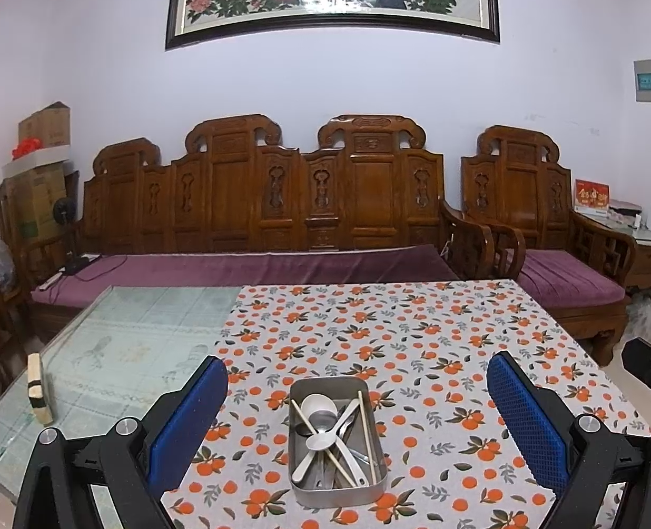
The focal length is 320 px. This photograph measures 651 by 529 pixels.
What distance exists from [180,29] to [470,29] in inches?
61.35

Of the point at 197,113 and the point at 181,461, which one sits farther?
the point at 197,113

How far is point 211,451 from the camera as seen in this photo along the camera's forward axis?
1.365 ft

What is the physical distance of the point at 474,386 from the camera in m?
0.519

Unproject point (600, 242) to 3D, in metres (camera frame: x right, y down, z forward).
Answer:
(1.345, -0.114, 1.168)

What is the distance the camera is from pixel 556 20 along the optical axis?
1.127 meters

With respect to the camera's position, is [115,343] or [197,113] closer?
[115,343]

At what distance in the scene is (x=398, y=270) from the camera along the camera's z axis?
1294 millimetres

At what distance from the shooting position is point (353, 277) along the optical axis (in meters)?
1.252

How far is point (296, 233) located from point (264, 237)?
15.8 cm

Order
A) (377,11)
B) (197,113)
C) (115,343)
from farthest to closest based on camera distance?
1. (197,113)
2. (377,11)
3. (115,343)

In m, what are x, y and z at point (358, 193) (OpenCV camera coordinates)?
(0.157, -0.340, 1.521)

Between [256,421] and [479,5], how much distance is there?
6.571 feet

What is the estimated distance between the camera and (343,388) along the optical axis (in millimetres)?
510

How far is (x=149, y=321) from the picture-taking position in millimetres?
774

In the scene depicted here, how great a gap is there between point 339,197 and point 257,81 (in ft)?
2.421

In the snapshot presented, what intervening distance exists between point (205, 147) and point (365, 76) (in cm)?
88.6

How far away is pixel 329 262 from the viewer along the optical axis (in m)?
1.390

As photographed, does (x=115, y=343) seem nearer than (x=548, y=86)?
Yes

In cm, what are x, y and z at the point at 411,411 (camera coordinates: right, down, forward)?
(13.8, 24.4, 48.5)

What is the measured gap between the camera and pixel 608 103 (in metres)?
1.252

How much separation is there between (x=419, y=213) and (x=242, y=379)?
1212mm

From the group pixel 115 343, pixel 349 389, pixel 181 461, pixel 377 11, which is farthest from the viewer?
pixel 377 11
